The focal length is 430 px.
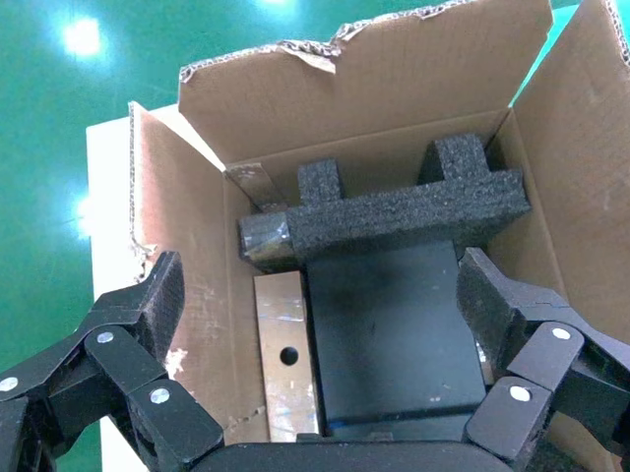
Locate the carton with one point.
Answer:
(386,88)

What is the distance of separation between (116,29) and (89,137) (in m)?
0.14

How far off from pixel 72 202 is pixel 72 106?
0.12 m

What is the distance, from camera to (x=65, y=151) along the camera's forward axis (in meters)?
0.49

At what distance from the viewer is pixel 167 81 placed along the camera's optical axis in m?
0.49

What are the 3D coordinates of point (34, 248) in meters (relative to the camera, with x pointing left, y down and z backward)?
(0.329, 0.015, -0.483)

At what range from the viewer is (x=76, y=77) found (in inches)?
19.78

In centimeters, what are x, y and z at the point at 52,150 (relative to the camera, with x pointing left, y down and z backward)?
(31.4, -10.2, -49.5)

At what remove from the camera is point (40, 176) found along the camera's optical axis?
0.49 m

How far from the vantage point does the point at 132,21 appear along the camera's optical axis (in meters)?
0.50

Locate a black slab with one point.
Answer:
(391, 339)

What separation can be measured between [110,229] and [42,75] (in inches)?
8.77

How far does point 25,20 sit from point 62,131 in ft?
0.54

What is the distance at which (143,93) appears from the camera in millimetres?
488

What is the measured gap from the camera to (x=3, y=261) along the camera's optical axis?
1.594 ft

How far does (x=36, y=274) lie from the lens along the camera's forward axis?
0.48 m
